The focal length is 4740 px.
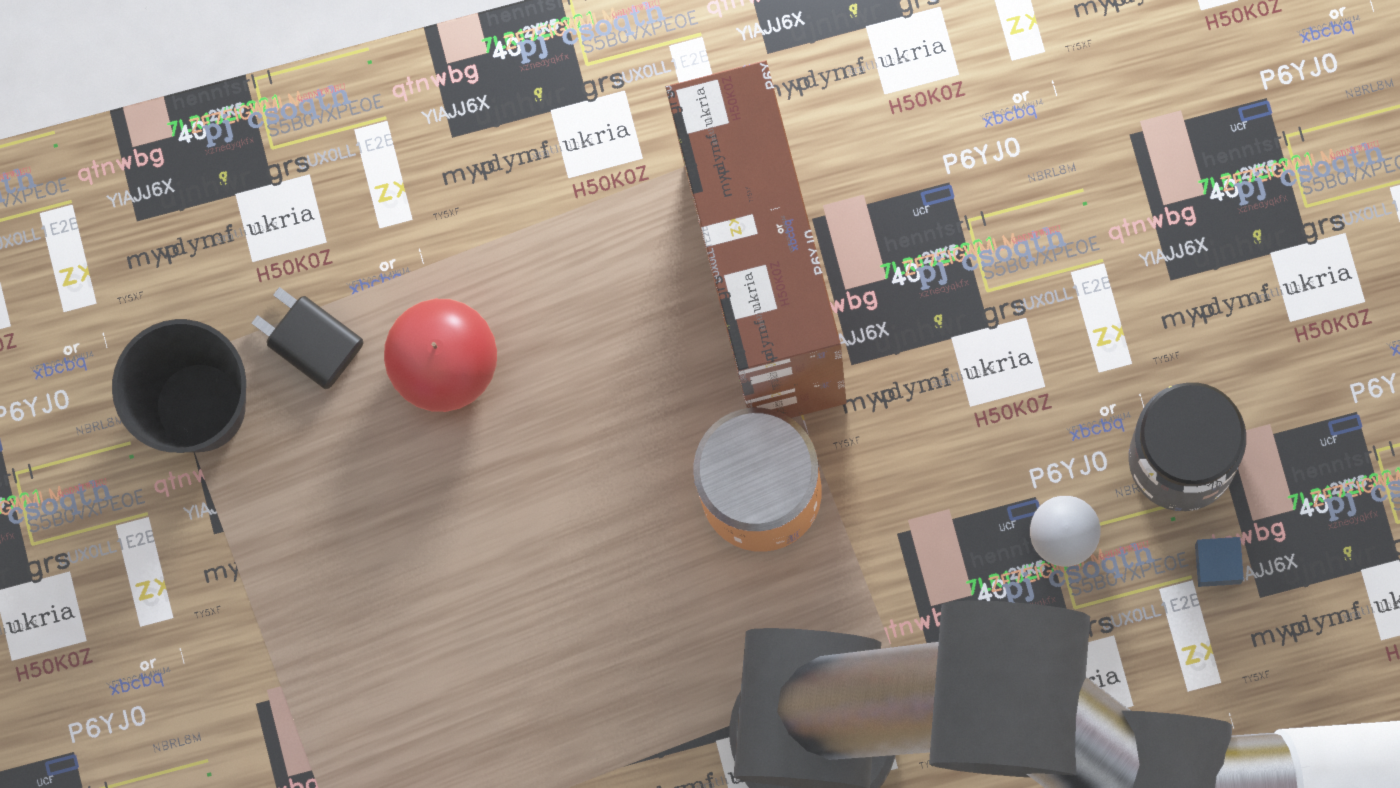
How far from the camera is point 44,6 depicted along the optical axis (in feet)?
12.01

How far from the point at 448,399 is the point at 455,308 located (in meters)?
0.06

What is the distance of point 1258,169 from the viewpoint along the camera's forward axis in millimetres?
2926

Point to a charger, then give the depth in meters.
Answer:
[311, 339], 2.920 meters

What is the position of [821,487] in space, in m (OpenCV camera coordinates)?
(0.074, 0.057, 2.897)

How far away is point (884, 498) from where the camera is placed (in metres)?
2.91

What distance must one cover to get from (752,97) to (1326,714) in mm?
529

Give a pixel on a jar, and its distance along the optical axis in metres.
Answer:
(1187, 446), 2.789 metres

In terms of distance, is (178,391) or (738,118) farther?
(178,391)

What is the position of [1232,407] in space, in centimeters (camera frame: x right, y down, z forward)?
(31.3, 0.8, 279.1)

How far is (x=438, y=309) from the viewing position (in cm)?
287.9

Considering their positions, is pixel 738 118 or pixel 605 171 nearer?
pixel 738 118

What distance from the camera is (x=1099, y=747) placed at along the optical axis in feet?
8.05

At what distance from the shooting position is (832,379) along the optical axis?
9.213 feet

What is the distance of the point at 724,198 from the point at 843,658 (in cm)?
28.0

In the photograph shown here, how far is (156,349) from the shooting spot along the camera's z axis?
2885 mm

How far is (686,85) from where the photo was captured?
107.02 inches

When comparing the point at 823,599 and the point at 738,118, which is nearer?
the point at 738,118

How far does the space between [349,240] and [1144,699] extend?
0.57 meters
